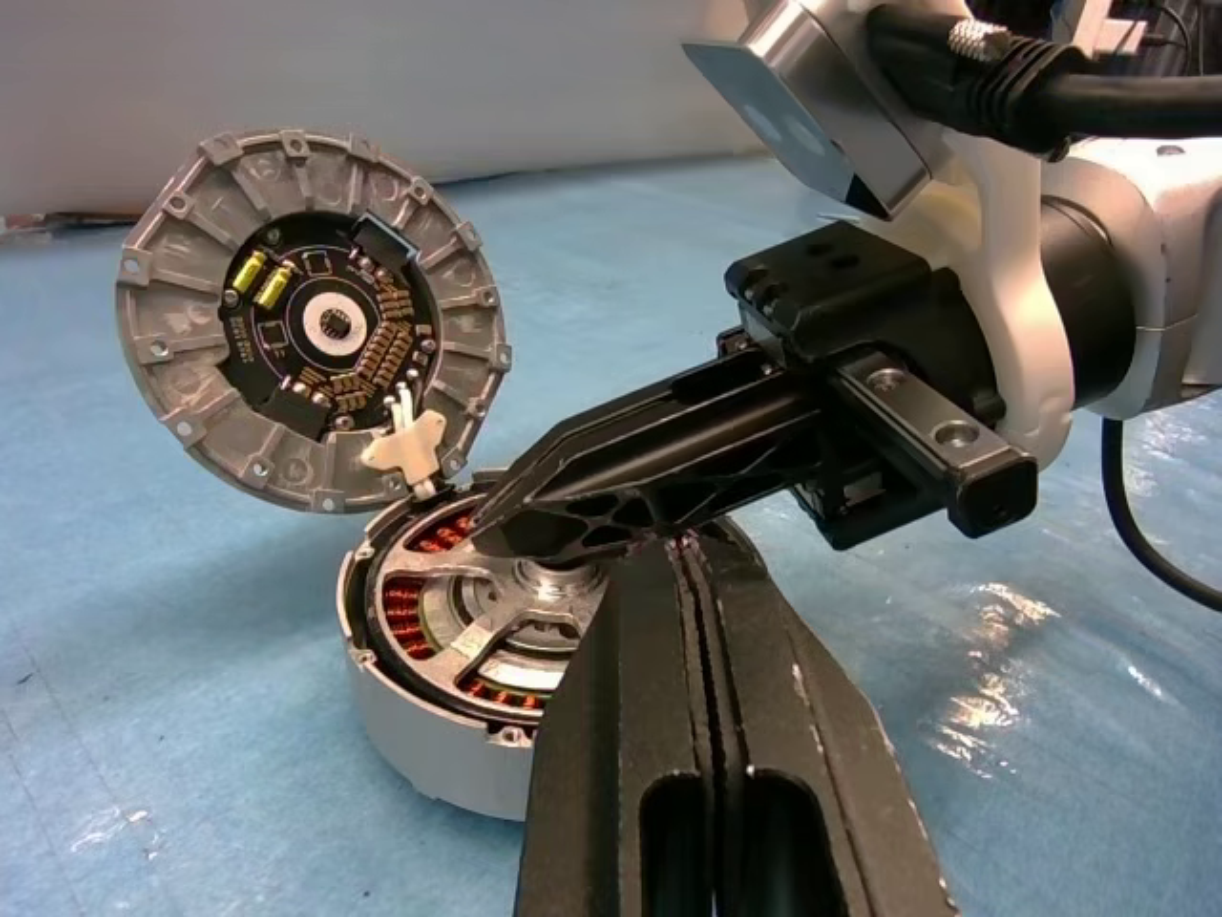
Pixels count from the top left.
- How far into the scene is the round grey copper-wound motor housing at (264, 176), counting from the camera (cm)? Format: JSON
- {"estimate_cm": 16.8}
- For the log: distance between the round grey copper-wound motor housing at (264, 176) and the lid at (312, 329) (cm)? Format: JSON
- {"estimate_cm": 3.5}
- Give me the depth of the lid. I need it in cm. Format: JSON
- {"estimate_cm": 18.1}
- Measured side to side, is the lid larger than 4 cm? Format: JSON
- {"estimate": true}
